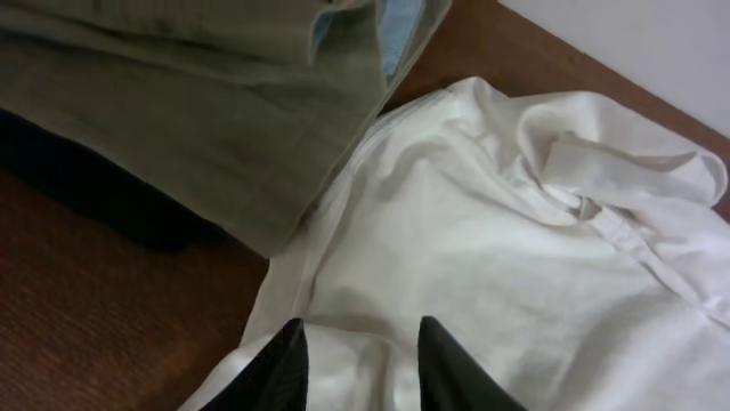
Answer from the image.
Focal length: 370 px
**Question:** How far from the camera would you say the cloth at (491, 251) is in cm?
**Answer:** 18.8

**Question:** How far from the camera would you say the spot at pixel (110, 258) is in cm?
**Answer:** 14.8

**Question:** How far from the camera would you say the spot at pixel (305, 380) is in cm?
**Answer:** 9.1

